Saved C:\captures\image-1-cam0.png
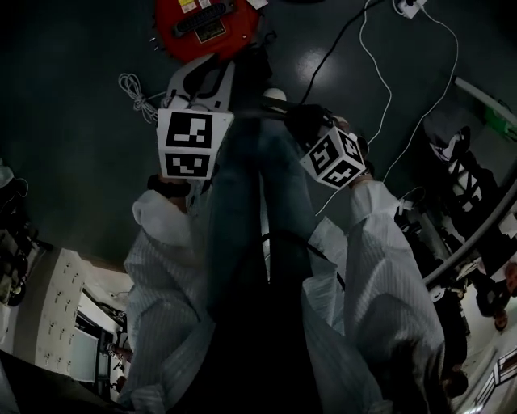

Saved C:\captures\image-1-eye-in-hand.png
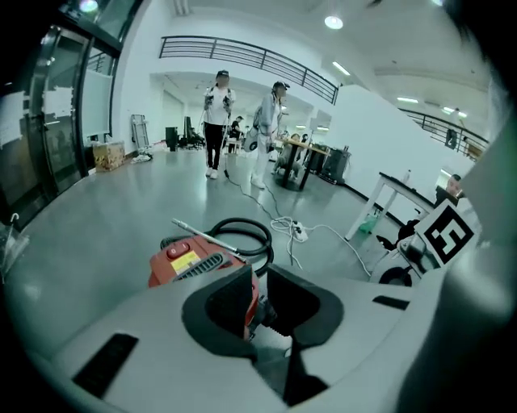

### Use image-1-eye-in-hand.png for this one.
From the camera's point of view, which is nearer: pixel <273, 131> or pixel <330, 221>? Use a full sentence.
Of pixel <273, 131> and pixel <330, 221>, the lower depth value goes to pixel <330, 221>.

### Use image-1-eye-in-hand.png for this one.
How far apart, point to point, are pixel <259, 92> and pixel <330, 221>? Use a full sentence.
From pixel <259, 92> to pixel <330, 221> it is 465 centimetres.

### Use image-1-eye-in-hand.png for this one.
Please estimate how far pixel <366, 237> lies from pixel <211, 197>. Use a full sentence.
Pixel <211, 197> lies at a distance from pixel <366, 237> of about 205 centimetres.

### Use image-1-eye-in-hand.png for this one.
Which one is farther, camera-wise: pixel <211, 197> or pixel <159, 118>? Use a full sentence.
Of the two, pixel <211, 197> and pixel <159, 118>, the farther is pixel <159, 118>.

